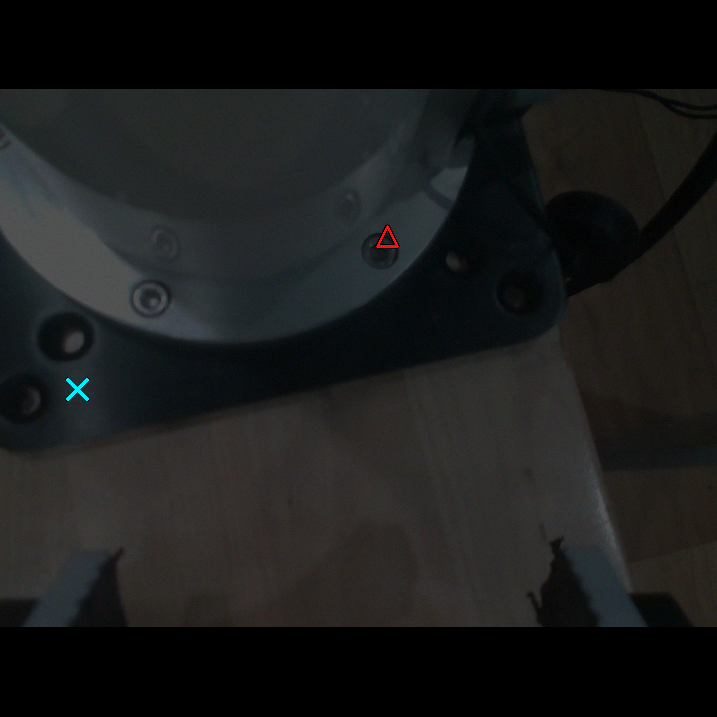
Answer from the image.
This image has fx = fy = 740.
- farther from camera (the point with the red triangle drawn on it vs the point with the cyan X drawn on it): the point with the cyan X drawn on it
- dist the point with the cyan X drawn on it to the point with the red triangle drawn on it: 88 mm
